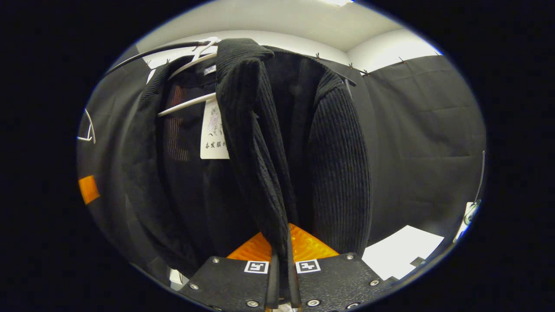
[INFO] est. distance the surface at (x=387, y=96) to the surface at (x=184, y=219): 1507 mm
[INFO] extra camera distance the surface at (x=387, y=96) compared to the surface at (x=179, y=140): 670 mm
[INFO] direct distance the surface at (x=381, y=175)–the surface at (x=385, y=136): 374 mm
